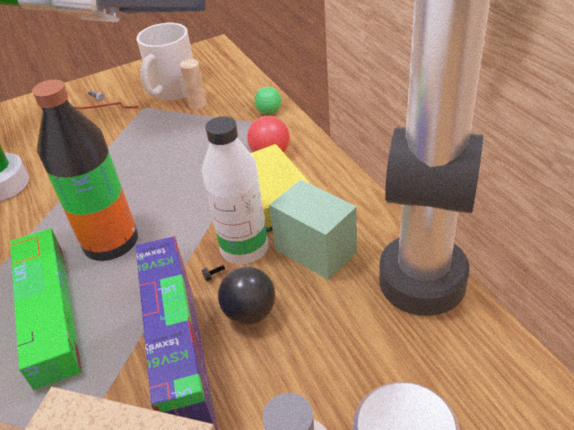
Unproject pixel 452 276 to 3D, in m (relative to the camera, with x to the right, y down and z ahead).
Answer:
(0.162, 0.060, 0.589)

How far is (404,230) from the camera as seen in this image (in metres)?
0.562

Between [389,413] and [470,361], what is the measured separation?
113 millimetres

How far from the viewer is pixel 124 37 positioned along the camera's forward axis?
2649 mm

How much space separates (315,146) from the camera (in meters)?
0.822

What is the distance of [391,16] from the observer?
97.8cm

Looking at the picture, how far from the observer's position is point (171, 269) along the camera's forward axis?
0.548 meters

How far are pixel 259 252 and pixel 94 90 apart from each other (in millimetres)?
488

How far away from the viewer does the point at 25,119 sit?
937mm

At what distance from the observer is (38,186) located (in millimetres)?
809

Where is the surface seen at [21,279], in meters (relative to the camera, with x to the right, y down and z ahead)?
(-0.280, 0.068, 0.634)

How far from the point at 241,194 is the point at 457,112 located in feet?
0.775

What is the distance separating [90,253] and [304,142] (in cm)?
32.1

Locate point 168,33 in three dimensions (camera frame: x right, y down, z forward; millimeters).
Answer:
(-186, -285, 944)

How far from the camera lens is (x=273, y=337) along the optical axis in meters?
0.597

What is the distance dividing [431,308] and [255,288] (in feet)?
0.570

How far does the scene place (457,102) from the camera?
45.5cm
